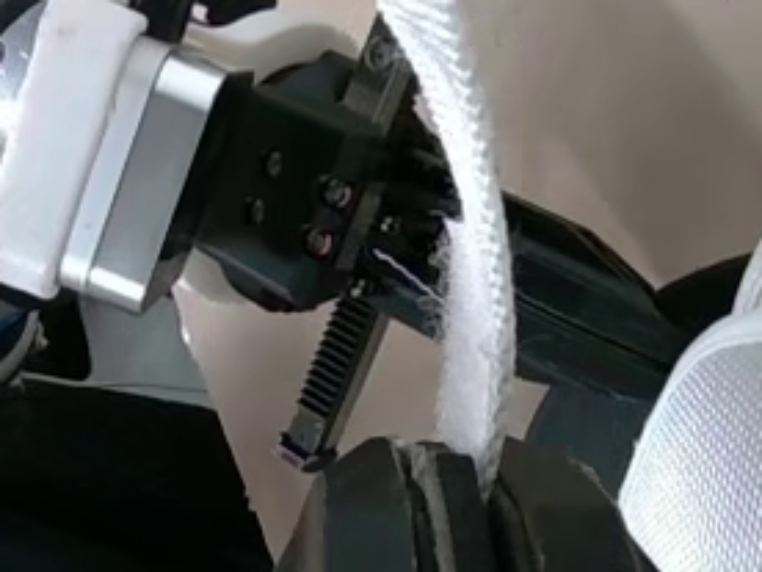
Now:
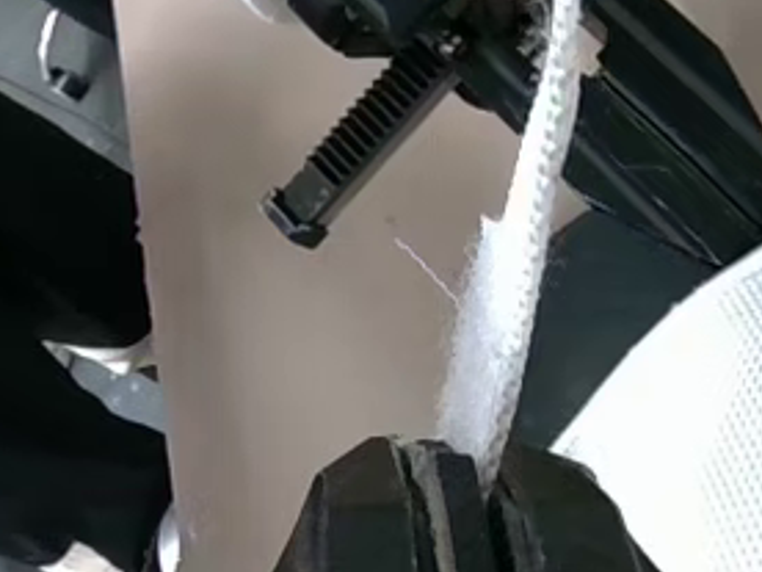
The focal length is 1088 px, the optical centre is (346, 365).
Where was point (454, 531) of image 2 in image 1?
on the gripper
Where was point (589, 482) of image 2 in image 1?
on the gripper
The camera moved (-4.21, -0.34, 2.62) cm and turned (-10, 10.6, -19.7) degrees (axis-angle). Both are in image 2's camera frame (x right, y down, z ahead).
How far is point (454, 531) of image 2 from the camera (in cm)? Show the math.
Match in image 1: it moves with the camera, so can't triangulate
Estimated depth ≈ 7.4 cm
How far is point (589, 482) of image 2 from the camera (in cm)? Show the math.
Match in image 1: it moves with the camera, so can't triangulate
Estimated depth ≈ 7.8 cm
